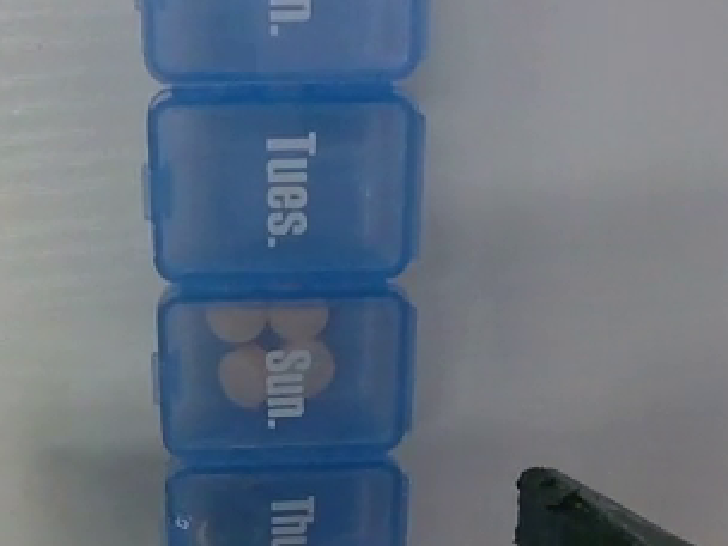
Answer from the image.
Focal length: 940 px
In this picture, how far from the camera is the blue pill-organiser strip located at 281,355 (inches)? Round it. It's 6 inches away.
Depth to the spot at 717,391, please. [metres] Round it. Looks like 0.18 metres.
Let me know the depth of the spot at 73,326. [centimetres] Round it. It's roughly 16 centimetres from the lens.
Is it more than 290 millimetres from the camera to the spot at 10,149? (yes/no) no
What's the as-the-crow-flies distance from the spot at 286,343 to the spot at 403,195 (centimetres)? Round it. Somewhere around 3 centimetres.
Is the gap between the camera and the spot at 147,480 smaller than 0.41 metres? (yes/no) yes
